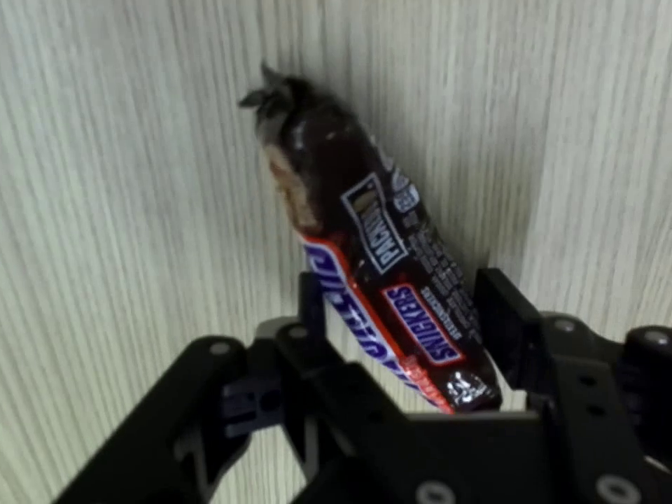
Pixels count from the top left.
Query: Estimate the camera's range to point [548, 212].
[A] 0.080 meters
[B] 0.340 meters
[C] 0.165 meters
Result: C
Query: I need to know which of point [568, 61] and point [197, 382] is farther from the camera.
[A] point [568, 61]
[B] point [197, 382]
Result: A
Query: Now determine: point [398, 437] or point [408, 47], which is farther from the camera?
[A] point [408, 47]
[B] point [398, 437]
Result: A
Query: How far does the camera sit from point [42, 185]?
[A] 0.248 meters
[B] 0.153 meters
Result: B
